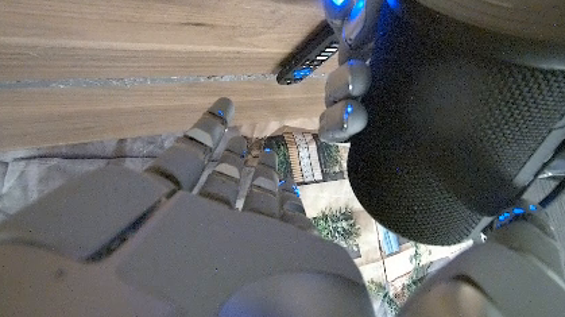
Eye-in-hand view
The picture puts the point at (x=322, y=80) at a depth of 51 cm.
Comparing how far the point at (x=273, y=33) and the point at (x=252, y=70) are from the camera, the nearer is the point at (x=273, y=33).
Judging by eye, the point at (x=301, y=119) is 77 cm from the camera.
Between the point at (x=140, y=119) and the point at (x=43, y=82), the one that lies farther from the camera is the point at (x=140, y=119).
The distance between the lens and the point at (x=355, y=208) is 79 cm.
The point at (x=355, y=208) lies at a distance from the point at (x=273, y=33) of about 57 cm.
